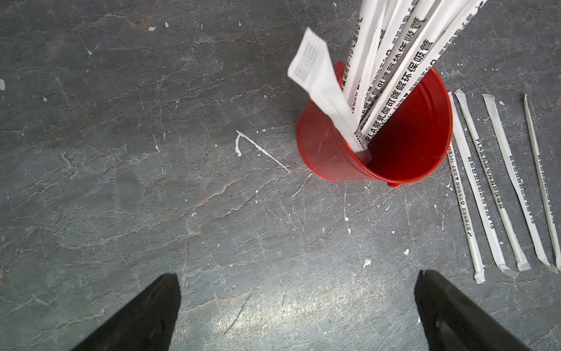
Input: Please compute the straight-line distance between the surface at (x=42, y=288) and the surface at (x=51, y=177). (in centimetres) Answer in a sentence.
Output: The vector from the surface at (x=42, y=288) to the surface at (x=51, y=177) has a length of 8.5 centimetres.
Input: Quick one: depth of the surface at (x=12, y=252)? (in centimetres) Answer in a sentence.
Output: The surface at (x=12, y=252) appears at a camera distance of 23.0 centimetres.
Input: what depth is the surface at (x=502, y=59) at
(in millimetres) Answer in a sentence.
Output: The z-distance from the camera to the surface at (x=502, y=59) is 327 millimetres.
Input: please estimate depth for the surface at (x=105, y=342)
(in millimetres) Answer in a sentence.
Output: The distance from the camera to the surface at (x=105, y=342) is 73 millimetres.
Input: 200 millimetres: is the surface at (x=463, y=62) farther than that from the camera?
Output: yep
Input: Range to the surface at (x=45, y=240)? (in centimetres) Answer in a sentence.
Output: The z-distance from the camera to the surface at (x=45, y=240) is 23.4 centimetres.
